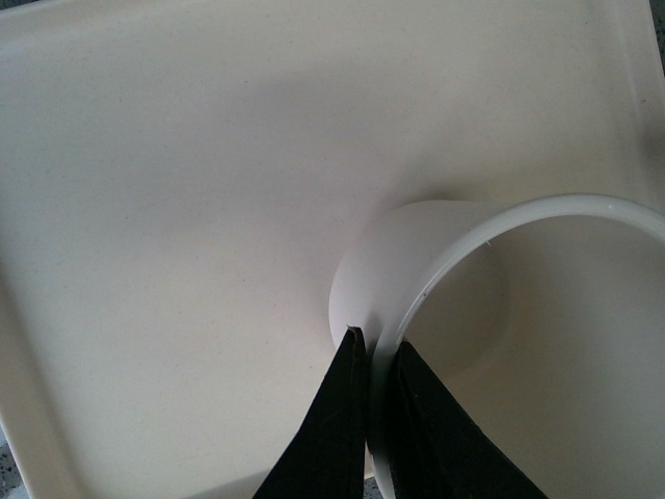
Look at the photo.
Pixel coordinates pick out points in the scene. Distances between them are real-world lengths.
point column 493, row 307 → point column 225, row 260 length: 11.8cm.
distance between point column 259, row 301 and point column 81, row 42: 13.0cm.
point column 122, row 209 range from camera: 17.3cm.
